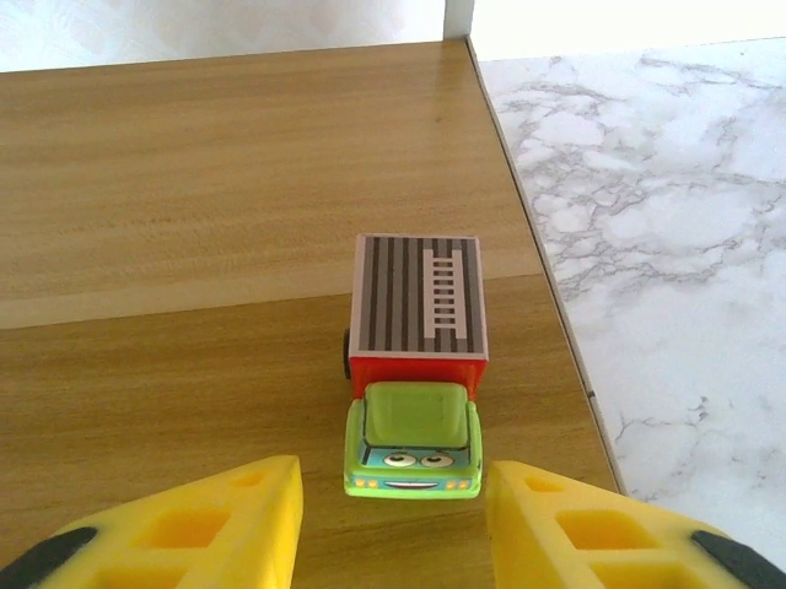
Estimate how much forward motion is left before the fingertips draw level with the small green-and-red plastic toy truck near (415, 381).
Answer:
0.9 cm
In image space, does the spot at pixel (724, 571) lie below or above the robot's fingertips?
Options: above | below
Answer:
below
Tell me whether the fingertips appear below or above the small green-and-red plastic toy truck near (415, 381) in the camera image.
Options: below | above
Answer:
below
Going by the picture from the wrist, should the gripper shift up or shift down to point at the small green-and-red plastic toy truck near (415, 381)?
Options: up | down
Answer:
up
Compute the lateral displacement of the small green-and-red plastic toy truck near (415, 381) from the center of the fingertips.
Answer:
right by 0.4 cm
